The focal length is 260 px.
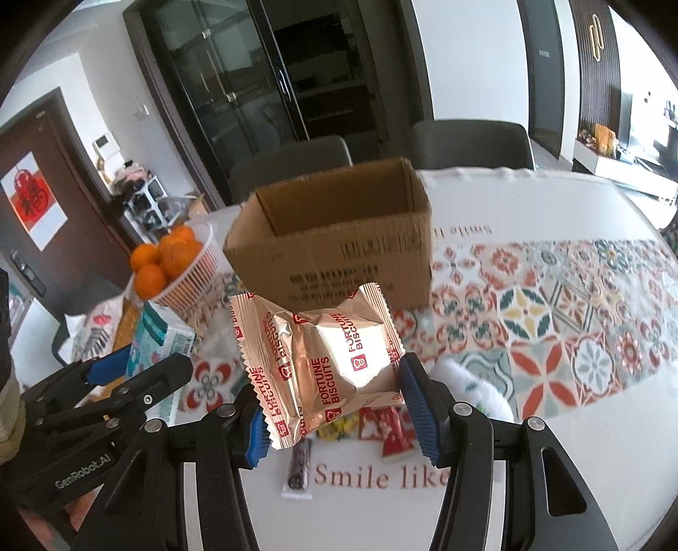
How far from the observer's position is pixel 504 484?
176 millimetres

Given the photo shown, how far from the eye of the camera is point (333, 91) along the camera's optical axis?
2.429 meters

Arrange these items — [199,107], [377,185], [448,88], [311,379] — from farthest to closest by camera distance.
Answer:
[199,107]
[448,88]
[377,185]
[311,379]

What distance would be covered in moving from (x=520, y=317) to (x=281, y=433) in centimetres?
33.6

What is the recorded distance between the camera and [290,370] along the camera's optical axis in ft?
0.303

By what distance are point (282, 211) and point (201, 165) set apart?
1570 millimetres

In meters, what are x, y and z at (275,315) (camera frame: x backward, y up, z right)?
(-0.100, -0.009, -0.026)

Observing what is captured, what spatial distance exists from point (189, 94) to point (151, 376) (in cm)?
184.2

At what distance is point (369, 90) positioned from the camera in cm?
120.8

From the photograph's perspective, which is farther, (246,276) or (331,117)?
(331,117)

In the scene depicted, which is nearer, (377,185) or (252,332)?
(252,332)

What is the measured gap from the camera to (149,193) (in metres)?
1.361

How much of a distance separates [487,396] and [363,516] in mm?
174

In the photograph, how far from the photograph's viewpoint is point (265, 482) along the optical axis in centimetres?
23.7

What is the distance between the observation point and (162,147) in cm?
125.7

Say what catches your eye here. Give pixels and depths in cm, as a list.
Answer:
- small dark sachet [299, 466]: 23.3 cm
- fortune biscuit packet [322, 360]: 9.7 cm
- box [335, 246]: 26.1 cm

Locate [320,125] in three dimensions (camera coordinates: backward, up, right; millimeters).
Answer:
(-2793, 2084, -288)

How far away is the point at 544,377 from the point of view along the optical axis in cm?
23.3
